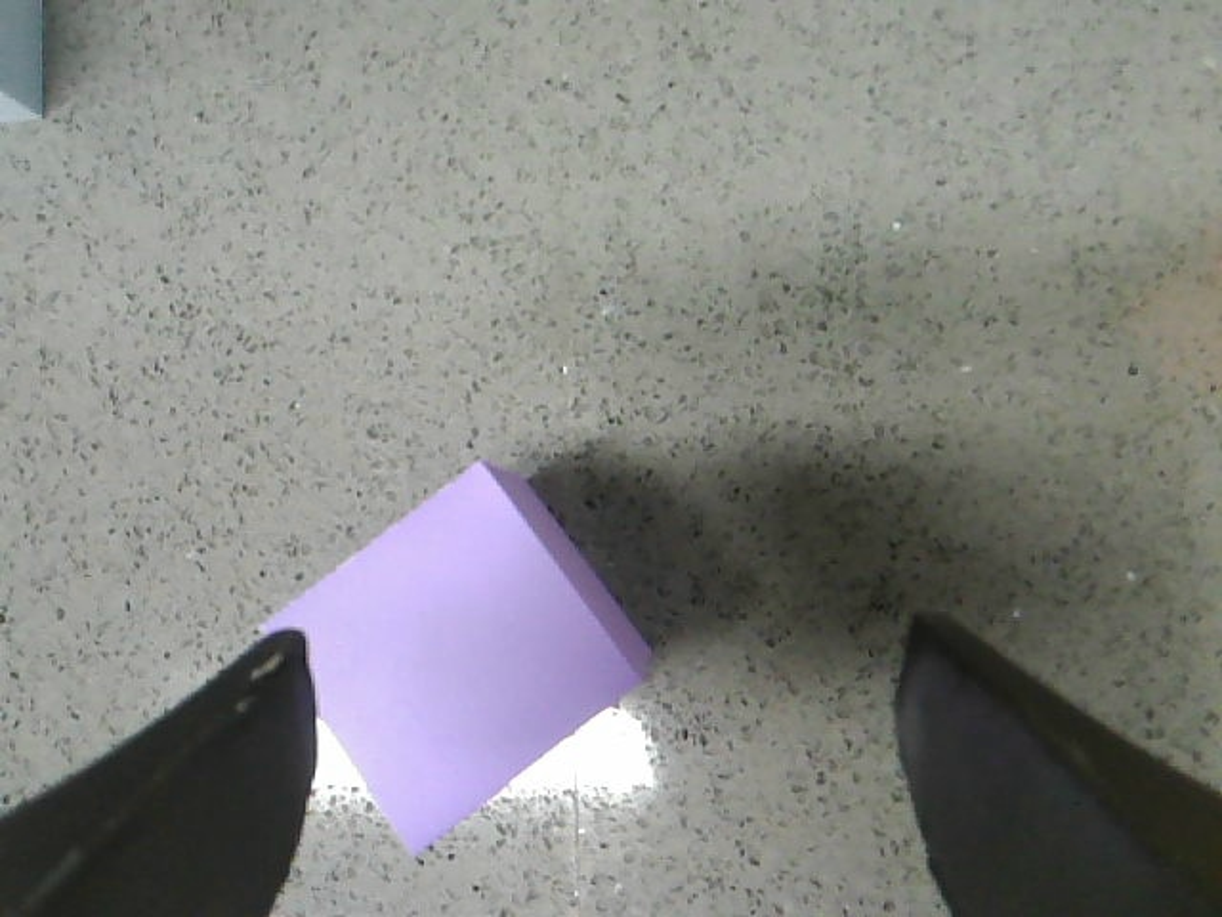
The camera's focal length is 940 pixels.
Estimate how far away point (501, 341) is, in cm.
27.0
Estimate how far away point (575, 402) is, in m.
0.266
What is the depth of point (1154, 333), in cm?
25.6
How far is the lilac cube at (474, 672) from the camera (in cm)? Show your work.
True size ≈ 5.8 cm
Edge pixels: (374, 539), (538, 758)
Size in pixels = √((538 − 374)² + (758 − 539)²) = 274 px
Distance = focal length × true size / size in pixels = 940 × 5.8 / 274 = 19.9 cm
